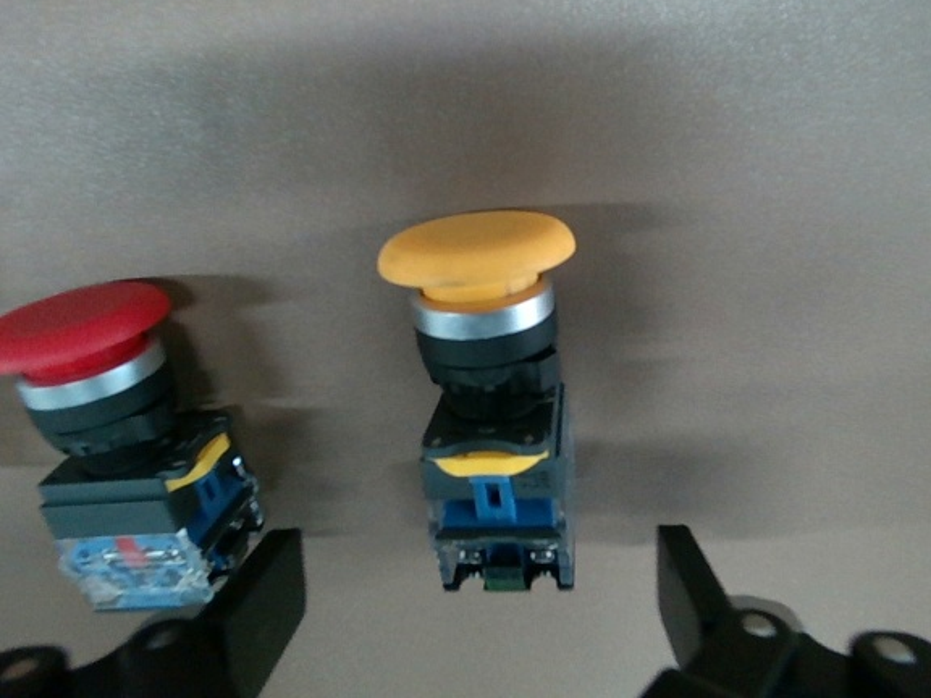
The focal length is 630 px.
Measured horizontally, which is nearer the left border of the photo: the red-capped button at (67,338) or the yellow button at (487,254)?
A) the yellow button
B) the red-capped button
B) the red-capped button
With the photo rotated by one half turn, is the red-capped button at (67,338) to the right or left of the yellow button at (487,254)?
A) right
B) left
A) right
